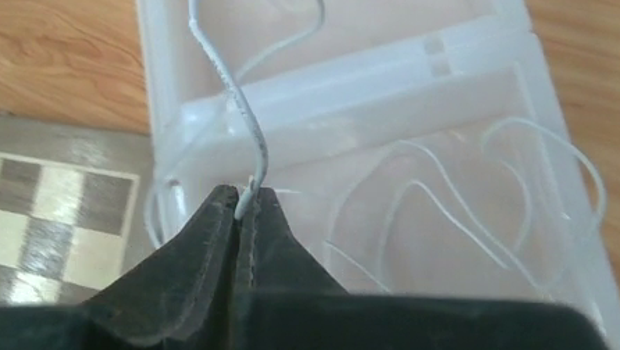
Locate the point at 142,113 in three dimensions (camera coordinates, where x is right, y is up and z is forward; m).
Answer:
(-0.100, 0.037, 0.346)

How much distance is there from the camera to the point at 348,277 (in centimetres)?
29.4

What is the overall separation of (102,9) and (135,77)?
0.056m

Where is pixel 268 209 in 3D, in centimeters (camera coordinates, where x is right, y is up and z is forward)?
(-0.9, -0.7, 12.5)

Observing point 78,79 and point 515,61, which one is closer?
point 515,61

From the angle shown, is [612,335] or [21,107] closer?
[612,335]

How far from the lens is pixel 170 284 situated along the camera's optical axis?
0.086 meters

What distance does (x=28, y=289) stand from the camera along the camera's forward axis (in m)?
0.318

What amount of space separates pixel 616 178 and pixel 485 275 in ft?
0.236

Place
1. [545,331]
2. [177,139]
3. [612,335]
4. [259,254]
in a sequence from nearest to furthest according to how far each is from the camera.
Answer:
1. [545,331]
2. [259,254]
3. [612,335]
4. [177,139]

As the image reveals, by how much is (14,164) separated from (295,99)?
0.639 ft

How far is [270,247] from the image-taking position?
10.2 cm

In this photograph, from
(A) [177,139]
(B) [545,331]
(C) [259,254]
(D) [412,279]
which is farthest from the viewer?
(D) [412,279]

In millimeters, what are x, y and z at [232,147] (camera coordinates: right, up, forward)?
(-33, 12, 250)

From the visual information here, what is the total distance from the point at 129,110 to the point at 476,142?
0.196 m

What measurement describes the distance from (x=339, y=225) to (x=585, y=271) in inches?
4.85

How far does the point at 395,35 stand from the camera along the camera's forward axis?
0.310 meters

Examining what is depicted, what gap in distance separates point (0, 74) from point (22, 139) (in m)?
0.075

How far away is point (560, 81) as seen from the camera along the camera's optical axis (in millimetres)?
289

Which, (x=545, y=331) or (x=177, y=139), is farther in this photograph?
(x=177, y=139)

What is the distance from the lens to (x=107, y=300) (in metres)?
0.080

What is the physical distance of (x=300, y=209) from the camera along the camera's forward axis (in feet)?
1.000

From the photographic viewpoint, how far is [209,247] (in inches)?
4.02
